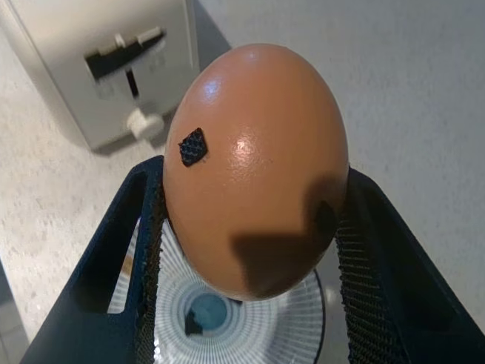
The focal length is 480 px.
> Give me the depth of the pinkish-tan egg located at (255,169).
Maybe 92 millimetres.
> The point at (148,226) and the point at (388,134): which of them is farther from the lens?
That's the point at (388,134).
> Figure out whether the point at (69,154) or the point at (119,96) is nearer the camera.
The point at (119,96) is closer to the camera.
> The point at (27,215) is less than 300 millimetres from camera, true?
No.
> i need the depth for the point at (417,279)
The point at (417,279) sits about 92 millimetres away.
